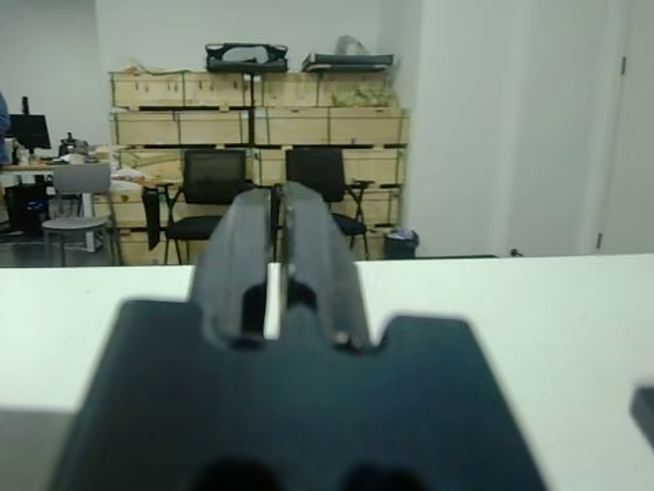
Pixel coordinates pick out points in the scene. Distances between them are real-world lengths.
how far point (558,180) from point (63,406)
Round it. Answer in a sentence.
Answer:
The distance of point (558,180) from point (63,406) is about 3.0 meters.
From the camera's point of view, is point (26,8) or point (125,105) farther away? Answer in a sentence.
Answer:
Comparing point (125,105) with point (26,8), the object at greater depth is point (26,8).
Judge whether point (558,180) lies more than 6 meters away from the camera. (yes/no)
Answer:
no
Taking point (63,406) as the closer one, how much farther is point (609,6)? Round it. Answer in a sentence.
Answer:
The depth of point (609,6) exceeds that of point (63,406) by 2.2 meters.
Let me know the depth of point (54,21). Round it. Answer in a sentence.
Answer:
Point (54,21) has a depth from the camera of 4.1 meters.
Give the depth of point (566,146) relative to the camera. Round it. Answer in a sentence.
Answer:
In camera coordinates, point (566,146) has a depth of 2.7 meters.
